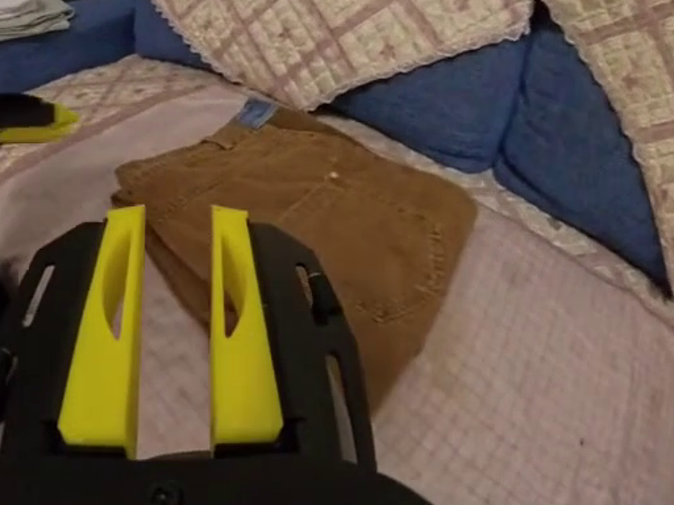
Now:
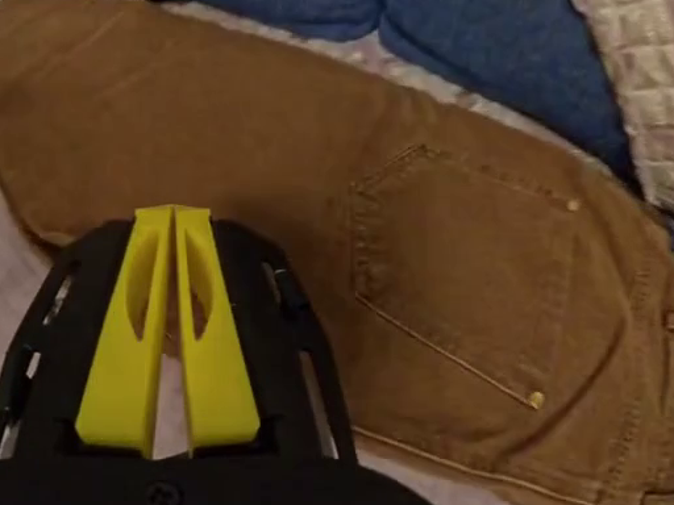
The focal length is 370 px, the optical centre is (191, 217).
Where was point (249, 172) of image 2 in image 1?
[434, 249]
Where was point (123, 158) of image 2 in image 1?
[337, 222]
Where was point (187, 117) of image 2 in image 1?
[380, 204]
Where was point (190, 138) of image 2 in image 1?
[386, 219]
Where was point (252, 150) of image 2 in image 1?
[432, 235]
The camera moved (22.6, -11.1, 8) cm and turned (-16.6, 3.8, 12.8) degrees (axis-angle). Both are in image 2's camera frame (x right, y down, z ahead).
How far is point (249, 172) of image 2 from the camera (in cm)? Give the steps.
In image 1: (434, 249)
Lens distortion: too large to triangulate
Depth by eye ≈ 35.7 cm
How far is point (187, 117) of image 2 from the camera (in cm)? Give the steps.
In image 1: (380, 204)
Lens distortion: too large to triangulate
Depth by eye ≈ 41.6 cm
